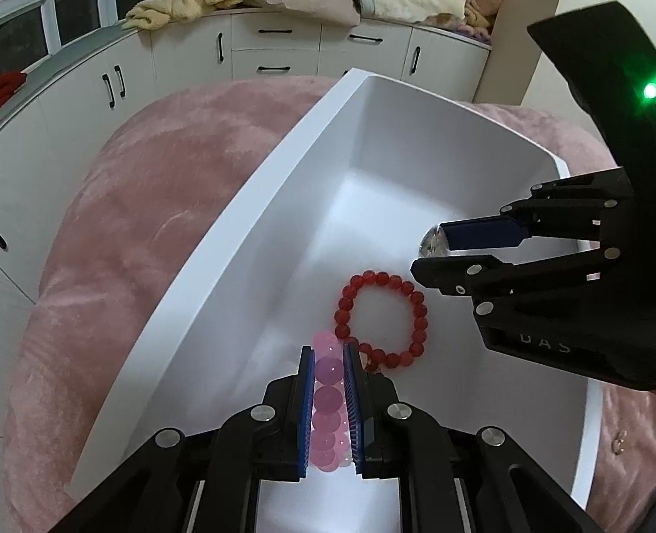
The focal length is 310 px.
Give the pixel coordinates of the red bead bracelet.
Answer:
(383, 325)

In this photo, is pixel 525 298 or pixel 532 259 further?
pixel 532 259

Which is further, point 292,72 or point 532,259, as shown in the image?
point 292,72

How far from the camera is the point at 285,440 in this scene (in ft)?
0.228

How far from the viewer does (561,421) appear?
9.7 centimetres

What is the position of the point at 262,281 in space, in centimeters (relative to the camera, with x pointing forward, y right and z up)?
(14.6, -3.2, -0.7)

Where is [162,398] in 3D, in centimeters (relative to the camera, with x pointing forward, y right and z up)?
(8.2, -5.4, -4.2)

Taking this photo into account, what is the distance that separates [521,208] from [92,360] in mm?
279

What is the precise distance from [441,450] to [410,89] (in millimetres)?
223

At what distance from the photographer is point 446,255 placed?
0.564ft

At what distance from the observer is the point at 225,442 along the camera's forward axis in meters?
0.063

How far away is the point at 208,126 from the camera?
27.3 centimetres

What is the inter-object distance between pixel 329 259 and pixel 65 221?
29.8cm

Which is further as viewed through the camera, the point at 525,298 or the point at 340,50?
the point at 340,50

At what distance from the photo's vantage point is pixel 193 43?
2.992ft

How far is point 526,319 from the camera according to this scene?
0.086 metres

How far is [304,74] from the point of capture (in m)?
1.101

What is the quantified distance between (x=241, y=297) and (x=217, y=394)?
53 mm
